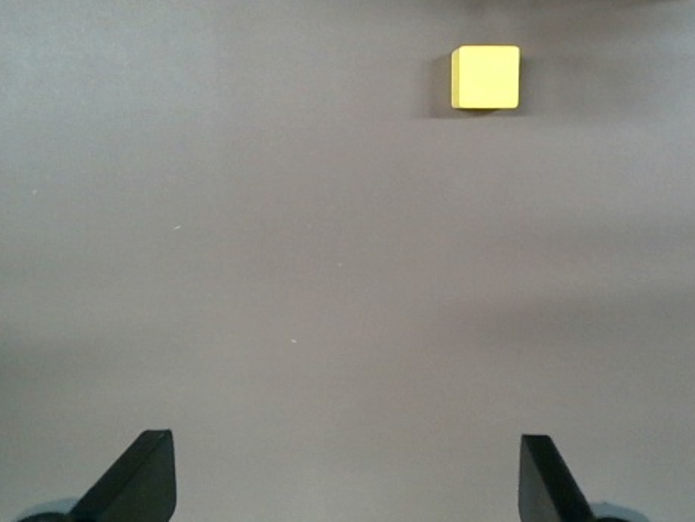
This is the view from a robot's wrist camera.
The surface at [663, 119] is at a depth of 52 centimeters.
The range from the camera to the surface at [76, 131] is 54 centimeters.
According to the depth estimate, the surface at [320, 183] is 54 centimeters from the camera.
